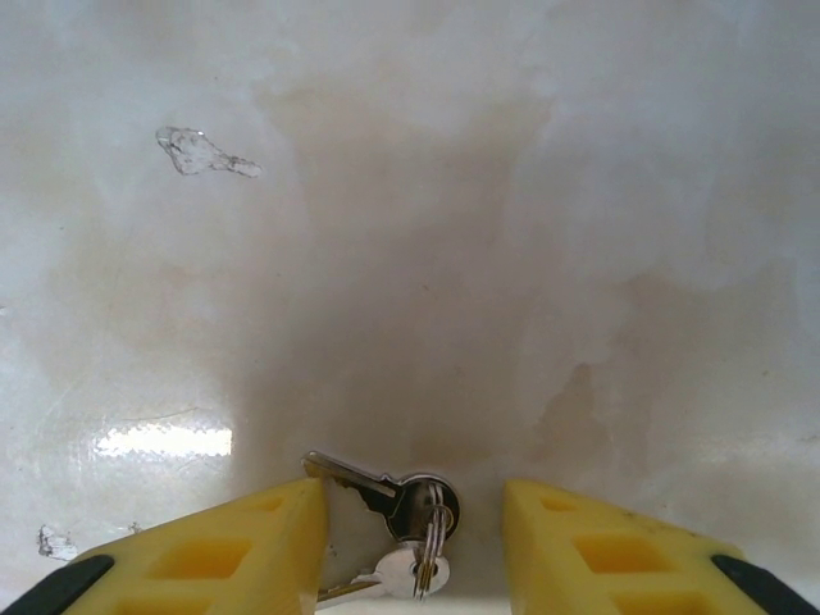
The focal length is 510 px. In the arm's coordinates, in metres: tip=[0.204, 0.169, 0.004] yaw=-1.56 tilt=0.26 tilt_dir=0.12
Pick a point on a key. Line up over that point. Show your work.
Key: at (369, 483)
Where the gripper would land: (413, 503)
Gap right in the picture ≈ -0.008 m
Gap up in the picture ≈ 0.005 m
Picture right, in the arm's axes = (cos(yaw), sin(yaw)) = (cos(-1.56), sin(-1.56)) = (0.011, -1.000)
Picture up, in the arm's axes = (-sin(yaw), cos(yaw)) = (1.000, 0.011)
Move = gap right × picture right + gap up × picture up = -0.008 × (0.011, -1.000) + 0.005 × (1.000, 0.011) = (0.005, 0.008) m
Target = tip + move = (0.204, 0.169) + (0.005, 0.008) = (0.209, 0.177) m
Length of the move = √(0.005² + 0.008²) = 0.009 m
Lined up before the move (within 0.02 m)? 0.009 < 0.02, so yes
